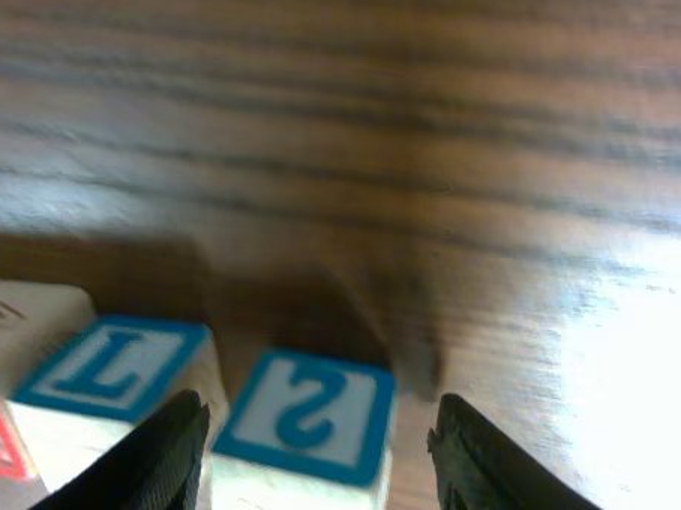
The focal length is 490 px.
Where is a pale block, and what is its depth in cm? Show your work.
Position in the image: (302, 455)
Edge pixels: (224, 430), (390, 430)
Apparent size = 390 − 224 = 166 px
True size ≈ 3.0 cm
Depth = focal length × true size / apparent size = 490 × 3.0 / 166 = 8.9 cm
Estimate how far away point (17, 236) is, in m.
0.114
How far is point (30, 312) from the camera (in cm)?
10.8
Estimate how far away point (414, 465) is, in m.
0.113
